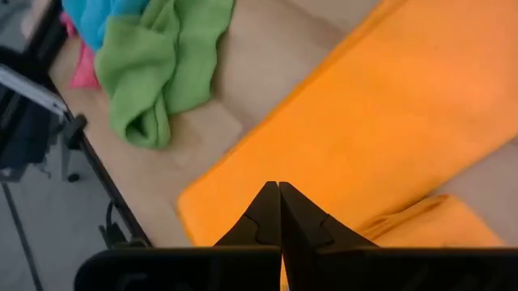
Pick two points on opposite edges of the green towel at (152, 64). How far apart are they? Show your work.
True size ≈ 14.9 cm
Endpoints: (98, 51), (210, 79)
Size in the image = √((210 − 98)² + (79 − 51)²) = 115 px
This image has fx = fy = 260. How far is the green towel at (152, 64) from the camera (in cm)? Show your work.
Depth = focal length × true size ÷ size in the image = 260 × 14.9 ÷ 115 = 33.7 cm
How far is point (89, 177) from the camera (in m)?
0.41
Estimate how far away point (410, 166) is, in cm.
22.1
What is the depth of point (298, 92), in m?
0.27
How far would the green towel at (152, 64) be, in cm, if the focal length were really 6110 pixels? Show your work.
Depth = focal length × true size ÷ size in the image = 6110 × 14.9 ÷ 115 = 791.6 cm
